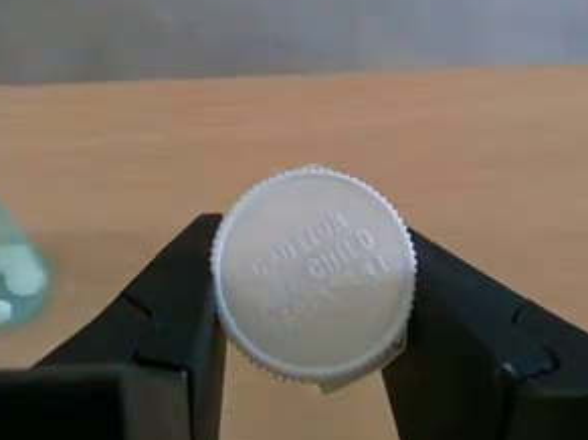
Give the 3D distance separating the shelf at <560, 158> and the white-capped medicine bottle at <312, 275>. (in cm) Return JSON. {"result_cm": 11.2}
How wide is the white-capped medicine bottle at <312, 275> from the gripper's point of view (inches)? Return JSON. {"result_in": 1.0}
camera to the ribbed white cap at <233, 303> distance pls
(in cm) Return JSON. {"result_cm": 8.3}
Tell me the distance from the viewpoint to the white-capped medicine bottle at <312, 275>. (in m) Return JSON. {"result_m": 0.084}
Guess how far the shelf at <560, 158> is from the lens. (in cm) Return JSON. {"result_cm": 16.8}
